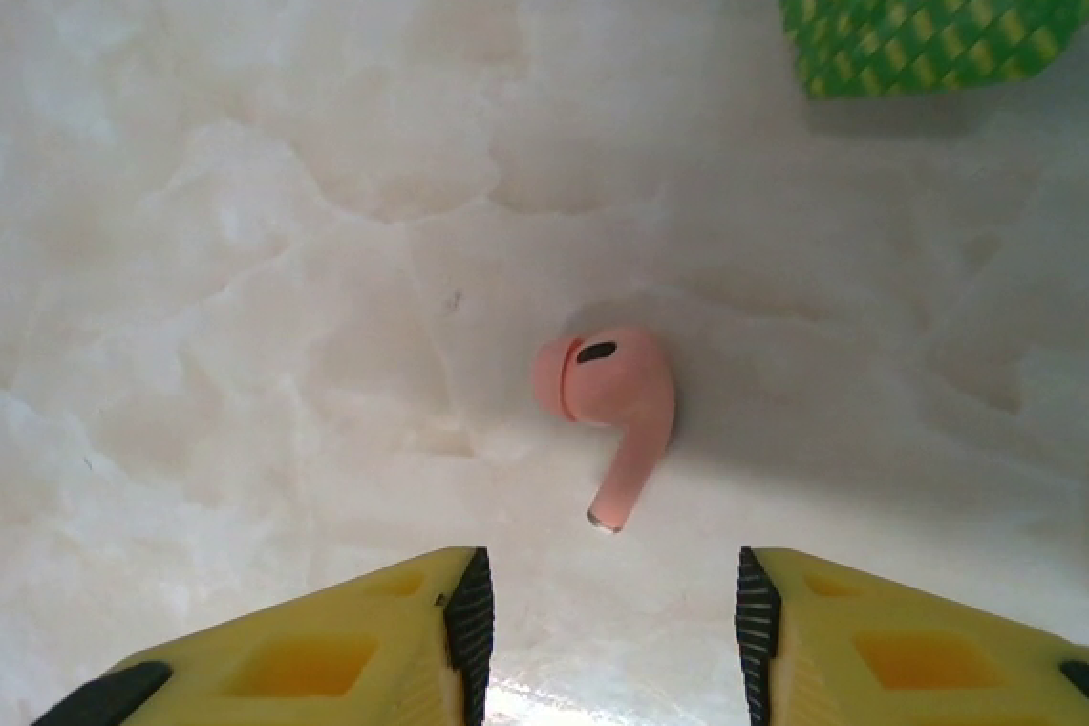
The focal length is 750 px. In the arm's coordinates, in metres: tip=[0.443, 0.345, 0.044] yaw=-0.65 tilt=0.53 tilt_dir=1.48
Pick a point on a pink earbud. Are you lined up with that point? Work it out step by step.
Pink earbud: pixel (612, 404)
Where the gripper would land: (670, 516)
Error right in the image ≈ -0.006 m
Error up in the image ≈ 0.019 m
Image right, in the arm's axes = (cos(yaw), sin(yaw)) = (cos(-0.65), sin(-0.65)) = (0.796, -0.605)
Image up, in the arm's axes = (-sin(yaw), cos(yaw)) = (0.605, 0.796)
Move = error right × image right + error up × image up = -0.006 × (0.796, -0.605) + 0.019 × (0.605, 0.796) = (0.007, 0.019) m
Goal = tip + move = (0.443, 0.345) + (0.007, 0.019) = (0.450, 0.364) m
Length of the move = √(0.007² + 0.019²) = 0.02025 m
Lined up (within 0.02 m)? 0.02025 ≥ 0.02, so no
